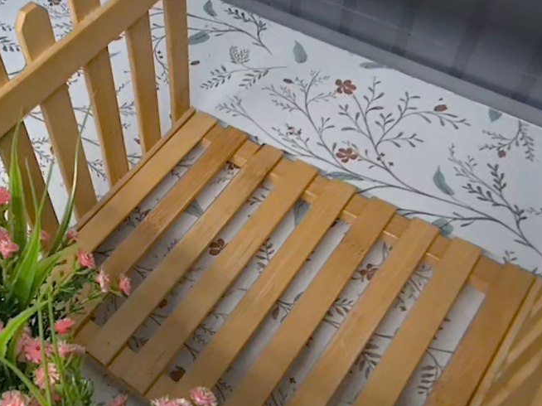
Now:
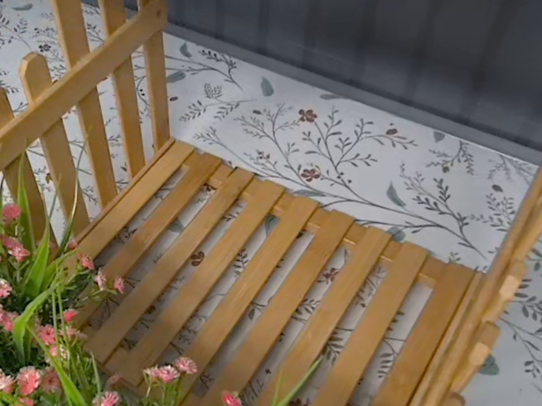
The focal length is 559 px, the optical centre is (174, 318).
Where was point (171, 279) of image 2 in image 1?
[186, 270]
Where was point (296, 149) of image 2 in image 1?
[331, 125]
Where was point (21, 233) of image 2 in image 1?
[12, 219]
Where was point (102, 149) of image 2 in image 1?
[112, 117]
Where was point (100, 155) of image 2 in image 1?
[110, 124]
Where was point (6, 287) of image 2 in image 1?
out of view
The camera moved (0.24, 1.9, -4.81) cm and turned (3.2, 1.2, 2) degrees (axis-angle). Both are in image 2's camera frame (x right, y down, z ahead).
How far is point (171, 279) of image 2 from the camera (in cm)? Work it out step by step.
Same point in image 1: (186, 270)
Lens distortion: small
Without the rotation = (186, 270) rotated by (-3.2, -1.2, -2) degrees = (173, 301)
Shift in y = 301 - 279 = 22 px
Pixels from centre = 301 - 318 = -17 px
Depth = (focal length × move down - pixels from centre × move ahead) / shift = (559 × 1.9 - (-17) × (-4.81)) / 22 = (1062.1 - 81.77) / 22 = 980.33 / 22 = 44.6 cm
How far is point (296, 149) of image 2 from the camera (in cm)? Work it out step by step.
Same point in image 1: (331, 125)
Lens distortion: small, but non-square pixels can throw off triangulation
Depth ≈ 53.1 cm
